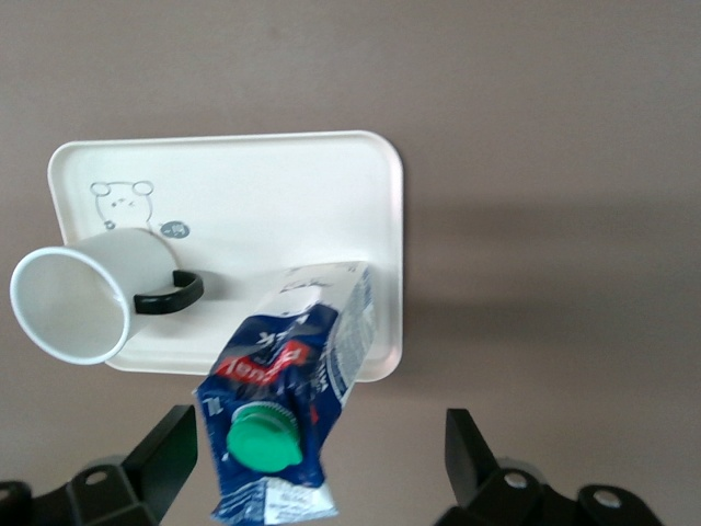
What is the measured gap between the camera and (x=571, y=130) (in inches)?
12.26

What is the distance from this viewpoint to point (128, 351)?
42.5 cm

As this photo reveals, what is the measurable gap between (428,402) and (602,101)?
0.940 feet

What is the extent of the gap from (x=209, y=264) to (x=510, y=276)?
0.262 meters

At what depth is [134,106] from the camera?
0.348 metres

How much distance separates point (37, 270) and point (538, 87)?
39.8 cm

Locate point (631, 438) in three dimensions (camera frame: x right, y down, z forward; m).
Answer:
(0.253, 0.158, 0.382)

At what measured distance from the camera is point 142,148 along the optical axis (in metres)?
0.357

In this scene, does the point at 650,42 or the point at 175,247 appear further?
the point at 175,247

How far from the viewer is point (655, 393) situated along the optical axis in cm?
36.5

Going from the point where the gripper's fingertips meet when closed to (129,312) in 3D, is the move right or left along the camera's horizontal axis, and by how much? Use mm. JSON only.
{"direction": "left", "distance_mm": 151}

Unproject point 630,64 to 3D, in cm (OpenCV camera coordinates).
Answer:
(19.4, -14.0, 29.3)

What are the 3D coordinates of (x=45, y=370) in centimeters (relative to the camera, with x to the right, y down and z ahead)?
(-32.8, 11.3, 44.8)

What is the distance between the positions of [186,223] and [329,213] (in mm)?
128

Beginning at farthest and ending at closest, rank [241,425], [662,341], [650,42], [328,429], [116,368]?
1. [116,368]
2. [662,341]
3. [650,42]
4. [328,429]
5. [241,425]

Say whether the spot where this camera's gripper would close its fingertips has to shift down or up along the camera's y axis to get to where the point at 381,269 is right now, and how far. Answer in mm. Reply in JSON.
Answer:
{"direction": "up", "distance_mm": 56}

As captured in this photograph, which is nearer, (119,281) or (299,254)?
(119,281)

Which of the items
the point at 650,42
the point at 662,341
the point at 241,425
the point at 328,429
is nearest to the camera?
the point at 241,425

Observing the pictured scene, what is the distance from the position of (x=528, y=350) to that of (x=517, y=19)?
0.260 metres

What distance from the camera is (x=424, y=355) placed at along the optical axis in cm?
38.3

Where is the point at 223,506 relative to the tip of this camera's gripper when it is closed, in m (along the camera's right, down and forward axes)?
(-0.052, 0.058, 0.040)

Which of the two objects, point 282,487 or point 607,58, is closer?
point 282,487

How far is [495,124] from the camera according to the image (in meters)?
0.317

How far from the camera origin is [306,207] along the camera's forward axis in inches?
13.93

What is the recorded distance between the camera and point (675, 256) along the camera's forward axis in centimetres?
32.8

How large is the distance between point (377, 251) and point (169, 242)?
187mm

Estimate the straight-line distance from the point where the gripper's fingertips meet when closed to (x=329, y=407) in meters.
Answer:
0.066
